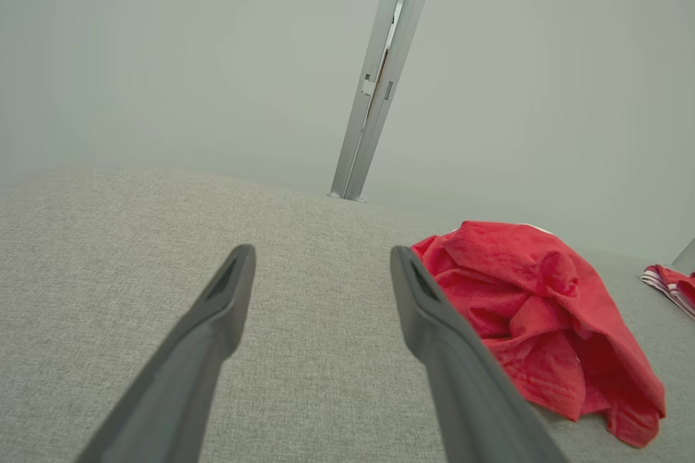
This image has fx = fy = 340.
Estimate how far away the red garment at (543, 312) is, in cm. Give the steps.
Actual size ~ 19.8 cm
Opposite edges: (473, 221), (644, 444)
Size in the image = sqrt((644 - 473)**2 + (444 - 221)**2) = 281 px
Distance = focal length * actual size / size in the image = 340 * 19.8 / 281 = 24.0 cm
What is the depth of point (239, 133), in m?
0.716
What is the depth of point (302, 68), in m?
0.652
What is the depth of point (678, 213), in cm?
83.6
